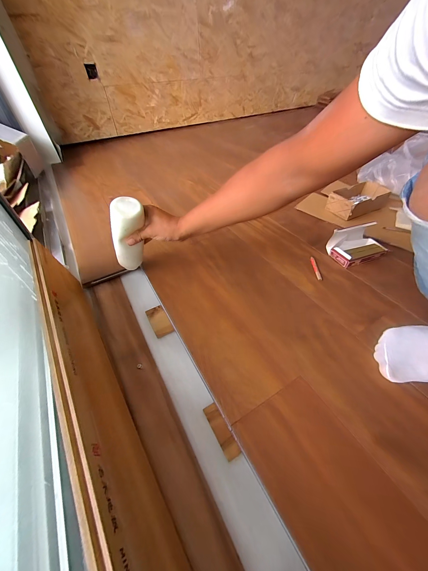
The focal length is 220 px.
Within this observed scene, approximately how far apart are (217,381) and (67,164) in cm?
129.0

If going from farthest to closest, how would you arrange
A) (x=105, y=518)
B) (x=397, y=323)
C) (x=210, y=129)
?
1. (x=210, y=129)
2. (x=397, y=323)
3. (x=105, y=518)

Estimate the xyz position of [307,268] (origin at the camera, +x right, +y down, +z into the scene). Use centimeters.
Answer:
(24.9, -4.6, 58.6)

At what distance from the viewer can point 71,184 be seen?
3.054ft

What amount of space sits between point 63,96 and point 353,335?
1667mm

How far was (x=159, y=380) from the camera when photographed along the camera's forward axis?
41.2cm

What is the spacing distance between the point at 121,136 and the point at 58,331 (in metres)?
1.494

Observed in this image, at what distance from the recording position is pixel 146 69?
1247mm

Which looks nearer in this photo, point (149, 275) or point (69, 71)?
point (149, 275)

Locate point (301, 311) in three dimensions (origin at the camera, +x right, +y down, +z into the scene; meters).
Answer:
(0.196, 0.059, 0.491)

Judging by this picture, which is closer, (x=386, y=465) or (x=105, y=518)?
(x=105, y=518)

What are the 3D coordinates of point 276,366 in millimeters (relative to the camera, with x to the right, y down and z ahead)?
(117, 152, 411)

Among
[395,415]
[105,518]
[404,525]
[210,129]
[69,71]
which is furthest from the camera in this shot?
[210,129]

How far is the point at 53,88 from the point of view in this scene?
3.608 ft

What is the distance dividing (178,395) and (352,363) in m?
0.326

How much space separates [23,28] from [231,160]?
1017mm

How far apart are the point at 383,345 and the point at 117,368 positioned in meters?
0.512

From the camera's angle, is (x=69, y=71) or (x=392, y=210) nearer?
(x=392, y=210)

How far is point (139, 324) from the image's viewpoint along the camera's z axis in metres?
0.503

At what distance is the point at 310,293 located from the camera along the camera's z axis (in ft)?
1.736

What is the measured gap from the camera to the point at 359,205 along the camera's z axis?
0.692 m

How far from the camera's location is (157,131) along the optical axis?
1.451 m

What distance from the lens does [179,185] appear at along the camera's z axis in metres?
0.957
